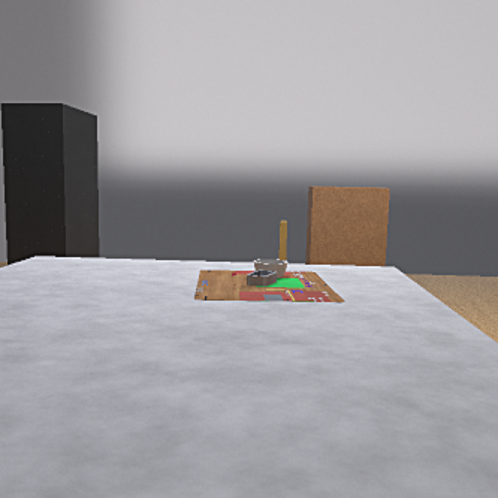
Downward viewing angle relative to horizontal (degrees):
7
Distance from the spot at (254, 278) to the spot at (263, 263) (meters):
0.09
